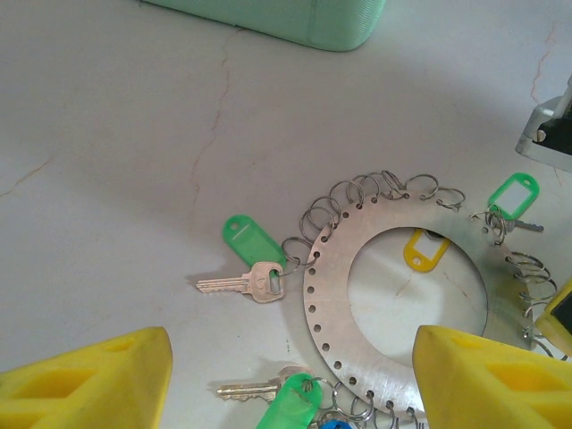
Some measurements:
Roughly how far is pixel (x=433, y=51) from pixel (x=293, y=15) in the actual scene (cm)? Number only.
13.0

Estimate depth: pixel (x=433, y=51). In cm, please. Number only.
31.1

Find the depth of pixel (x=190, y=87). In cm, please. Number only.
28.0

Is pixel (x=244, y=347) nearer to the camera than pixel (x=293, y=15), or the other way round?
pixel (x=244, y=347)

Estimate the distance from the camera to pixel (x=240, y=58). In cm, please. Number only.
29.5

